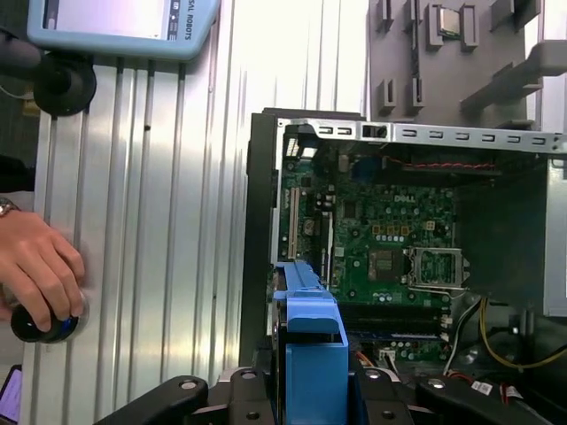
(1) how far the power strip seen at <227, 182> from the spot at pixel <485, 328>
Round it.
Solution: The camera can't see the power strip from here.
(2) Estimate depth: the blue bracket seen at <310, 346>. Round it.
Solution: That's 12 cm.
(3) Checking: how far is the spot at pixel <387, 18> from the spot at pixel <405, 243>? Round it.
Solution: Around 29 cm, point to point.
